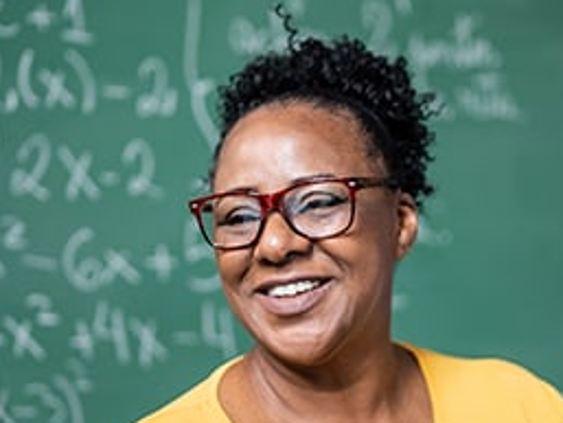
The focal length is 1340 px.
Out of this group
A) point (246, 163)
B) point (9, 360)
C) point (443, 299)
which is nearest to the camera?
point (246, 163)

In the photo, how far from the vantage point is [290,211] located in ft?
4.61

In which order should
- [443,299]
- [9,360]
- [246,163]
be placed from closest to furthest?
[246,163], [9,360], [443,299]

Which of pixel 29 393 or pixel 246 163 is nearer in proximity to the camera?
pixel 246 163

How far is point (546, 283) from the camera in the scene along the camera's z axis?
282 cm

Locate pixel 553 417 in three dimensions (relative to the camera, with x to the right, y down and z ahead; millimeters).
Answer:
(305, 231, 1499)

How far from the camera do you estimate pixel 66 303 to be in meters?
2.12

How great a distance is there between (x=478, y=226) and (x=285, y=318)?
4.49ft

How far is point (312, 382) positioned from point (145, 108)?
93 cm

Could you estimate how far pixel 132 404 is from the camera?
220cm

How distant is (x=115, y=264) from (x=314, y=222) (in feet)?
2.75

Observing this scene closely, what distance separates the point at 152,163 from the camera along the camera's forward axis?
7.40ft

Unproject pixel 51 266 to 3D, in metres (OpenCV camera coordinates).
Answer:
(-0.36, 0.09, 2.11)

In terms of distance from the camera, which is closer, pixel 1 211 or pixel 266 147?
pixel 266 147

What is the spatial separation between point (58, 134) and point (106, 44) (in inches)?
7.3

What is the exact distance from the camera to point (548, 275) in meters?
2.83

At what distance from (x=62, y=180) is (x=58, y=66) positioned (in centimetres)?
18

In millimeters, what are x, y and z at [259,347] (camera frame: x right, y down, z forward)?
(-24, 150, 1469)

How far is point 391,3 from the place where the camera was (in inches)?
104

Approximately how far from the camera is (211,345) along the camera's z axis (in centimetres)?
230

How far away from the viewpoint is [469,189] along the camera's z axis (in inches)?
107

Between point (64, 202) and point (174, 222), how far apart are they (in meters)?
0.21

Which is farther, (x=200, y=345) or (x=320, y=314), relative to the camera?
(x=200, y=345)
